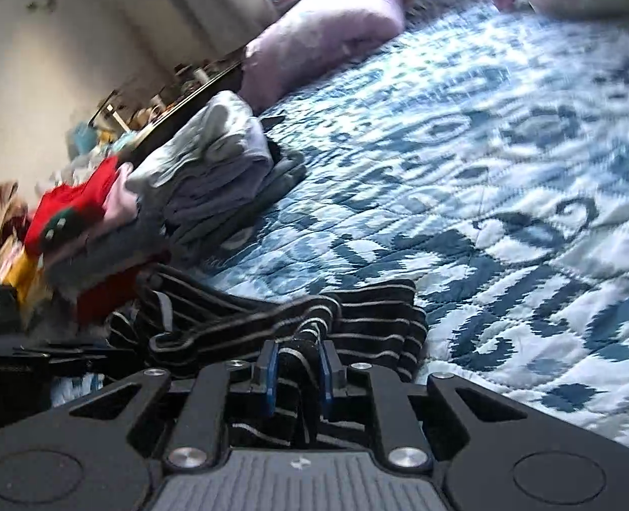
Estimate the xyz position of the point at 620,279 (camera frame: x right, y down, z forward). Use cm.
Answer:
(19.7, 1.4, 18.2)

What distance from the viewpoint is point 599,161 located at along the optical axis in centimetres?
26.0

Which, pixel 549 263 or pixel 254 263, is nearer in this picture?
pixel 549 263

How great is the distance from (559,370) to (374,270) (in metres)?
0.18

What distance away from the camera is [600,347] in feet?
0.54

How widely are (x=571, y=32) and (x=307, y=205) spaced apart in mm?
607

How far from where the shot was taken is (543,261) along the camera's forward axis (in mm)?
231

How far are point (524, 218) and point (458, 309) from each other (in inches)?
3.91

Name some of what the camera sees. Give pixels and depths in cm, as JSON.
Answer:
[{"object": "lilac pillow", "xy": [328, 36], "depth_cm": 110.3}]

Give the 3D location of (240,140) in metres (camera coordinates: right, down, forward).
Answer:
(-0.101, -0.160, 0.500)

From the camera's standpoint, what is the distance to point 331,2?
1119 mm

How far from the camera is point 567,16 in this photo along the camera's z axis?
543 mm

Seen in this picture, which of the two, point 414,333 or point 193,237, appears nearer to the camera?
point 414,333

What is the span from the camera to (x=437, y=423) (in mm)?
74

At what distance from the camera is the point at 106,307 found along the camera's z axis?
1.933 feet

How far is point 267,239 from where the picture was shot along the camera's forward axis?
471 millimetres

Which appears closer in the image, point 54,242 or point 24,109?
point 54,242

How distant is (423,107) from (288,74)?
2.787 feet
